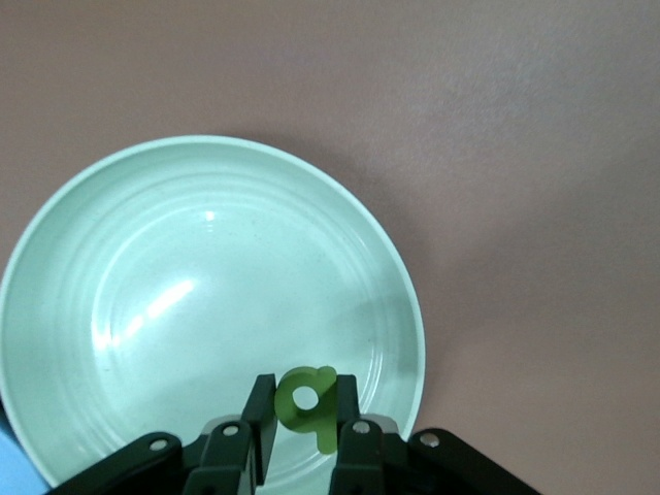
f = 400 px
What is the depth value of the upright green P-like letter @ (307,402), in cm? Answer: 15.5 cm
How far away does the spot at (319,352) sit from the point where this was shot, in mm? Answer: 201 mm
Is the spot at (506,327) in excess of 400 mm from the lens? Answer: No
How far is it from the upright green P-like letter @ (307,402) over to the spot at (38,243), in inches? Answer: 5.6 in
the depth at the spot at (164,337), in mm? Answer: 203 mm
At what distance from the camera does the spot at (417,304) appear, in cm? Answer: 17.3 cm
